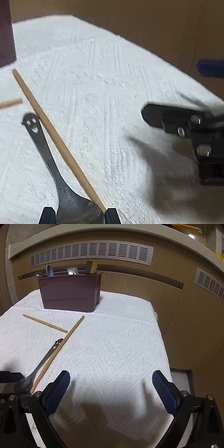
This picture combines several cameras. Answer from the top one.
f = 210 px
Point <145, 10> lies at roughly 601 millimetres from the camera.
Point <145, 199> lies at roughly 140 millimetres from the camera.
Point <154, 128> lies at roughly 195 millimetres from the camera.
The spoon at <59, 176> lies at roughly 144 millimetres from the camera.
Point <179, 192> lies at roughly 147 millimetres from the camera.
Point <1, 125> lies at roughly 176 millimetres from the camera.
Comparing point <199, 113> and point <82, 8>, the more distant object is point <82, 8>.
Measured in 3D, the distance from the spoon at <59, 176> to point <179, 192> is 92 millimetres.
